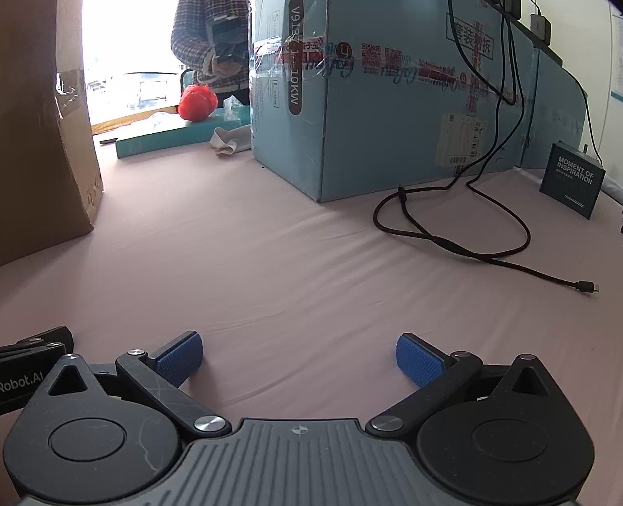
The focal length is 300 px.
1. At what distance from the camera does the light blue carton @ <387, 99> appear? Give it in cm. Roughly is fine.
Looks like 27cm.
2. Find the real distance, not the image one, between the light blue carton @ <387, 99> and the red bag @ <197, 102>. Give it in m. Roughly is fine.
Somewhere around 0.38m.
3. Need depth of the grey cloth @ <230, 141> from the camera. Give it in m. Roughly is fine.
Around 0.43m.
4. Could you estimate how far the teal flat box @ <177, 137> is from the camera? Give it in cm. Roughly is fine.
47cm or so.
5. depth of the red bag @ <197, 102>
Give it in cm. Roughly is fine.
48cm, roughly.
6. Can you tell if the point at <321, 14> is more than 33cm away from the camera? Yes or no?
no
